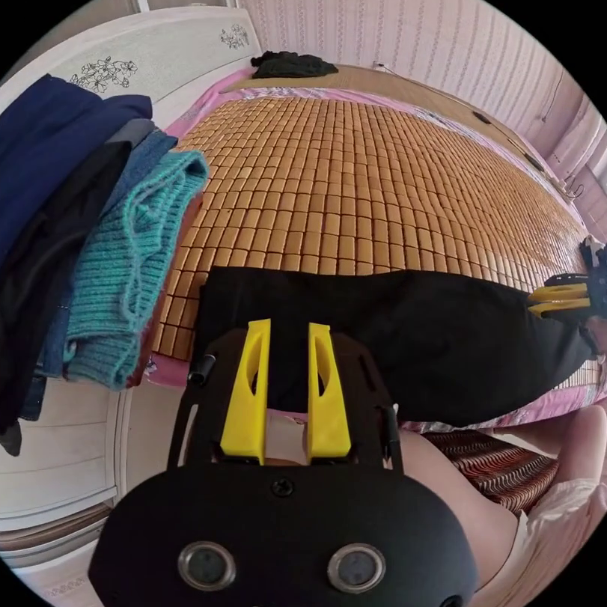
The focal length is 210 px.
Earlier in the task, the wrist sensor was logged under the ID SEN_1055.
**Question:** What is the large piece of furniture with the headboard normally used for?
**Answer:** Sleeping or resting

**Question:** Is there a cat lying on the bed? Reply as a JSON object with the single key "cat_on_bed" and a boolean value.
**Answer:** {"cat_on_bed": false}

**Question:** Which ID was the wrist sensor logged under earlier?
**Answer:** The wrist sensor was logged under the ID SEN_1055.

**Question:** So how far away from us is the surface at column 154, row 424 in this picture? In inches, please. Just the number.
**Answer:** 24.5

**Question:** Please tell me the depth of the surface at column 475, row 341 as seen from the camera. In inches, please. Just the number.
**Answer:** 8.2

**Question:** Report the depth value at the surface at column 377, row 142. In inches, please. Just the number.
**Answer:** 14.5

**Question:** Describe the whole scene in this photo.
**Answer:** A bed covered with a tan tiled mat has a black garment spread along its near edge and a stack of clothes, including a teal knit item, on the left. Grippers with yellow fingers appear at the bottom and the right. The walls are pale pink and patterned, and a dark piece of cloth lies near the far side of the bed.

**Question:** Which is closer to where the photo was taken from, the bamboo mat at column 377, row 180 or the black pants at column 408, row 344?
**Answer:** black pants

